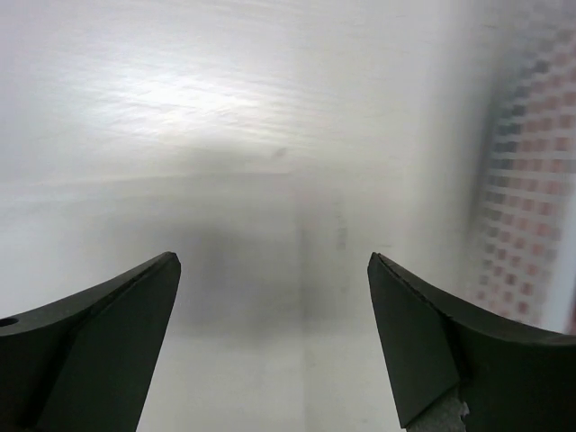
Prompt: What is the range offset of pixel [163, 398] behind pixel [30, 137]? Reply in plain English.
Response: Relative to the camera, pixel [163, 398] is deeper than pixel [30, 137] by 0.046m.

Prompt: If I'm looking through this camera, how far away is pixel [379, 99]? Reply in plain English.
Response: From the viewpoint of this photo, pixel [379, 99] is 0.221m away.

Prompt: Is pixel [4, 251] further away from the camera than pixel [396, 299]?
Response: Yes

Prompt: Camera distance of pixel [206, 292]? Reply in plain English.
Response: The image puts pixel [206, 292] at a depth of 0.224m.

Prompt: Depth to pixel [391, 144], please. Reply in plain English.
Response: Pixel [391, 144] is at a depth of 0.228m.

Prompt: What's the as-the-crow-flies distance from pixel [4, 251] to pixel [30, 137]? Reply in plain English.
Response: A string stretched from pixel [4, 251] to pixel [30, 137] would measure 0.066m.

